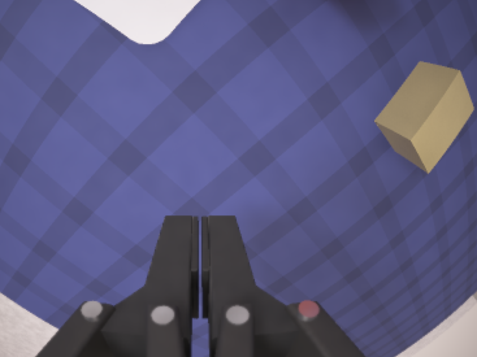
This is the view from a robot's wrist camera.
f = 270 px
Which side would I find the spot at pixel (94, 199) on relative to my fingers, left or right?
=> left
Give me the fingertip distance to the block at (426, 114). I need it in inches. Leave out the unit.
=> 4.9
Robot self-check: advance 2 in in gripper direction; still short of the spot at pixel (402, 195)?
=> Yep.
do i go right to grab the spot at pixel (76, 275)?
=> Nope.
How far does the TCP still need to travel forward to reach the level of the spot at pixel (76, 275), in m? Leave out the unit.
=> 0.050
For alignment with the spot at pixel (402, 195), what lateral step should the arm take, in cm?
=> right 14.4
